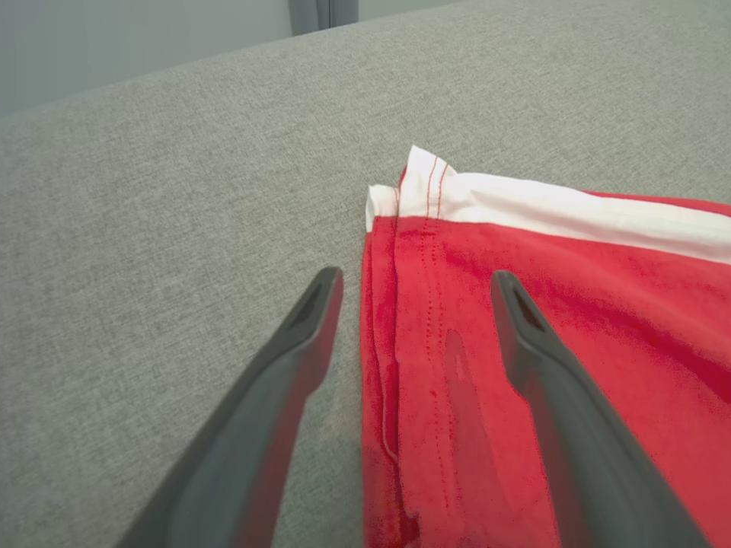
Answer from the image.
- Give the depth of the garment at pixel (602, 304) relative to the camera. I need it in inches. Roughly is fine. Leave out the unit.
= 6
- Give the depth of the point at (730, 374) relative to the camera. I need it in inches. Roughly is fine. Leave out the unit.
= 5
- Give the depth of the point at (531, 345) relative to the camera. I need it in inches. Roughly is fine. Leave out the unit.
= 3
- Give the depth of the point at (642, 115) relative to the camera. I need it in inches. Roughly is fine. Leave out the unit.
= 8
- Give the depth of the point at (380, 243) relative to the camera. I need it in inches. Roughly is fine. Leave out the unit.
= 6
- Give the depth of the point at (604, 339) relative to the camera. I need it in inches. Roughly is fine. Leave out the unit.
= 6
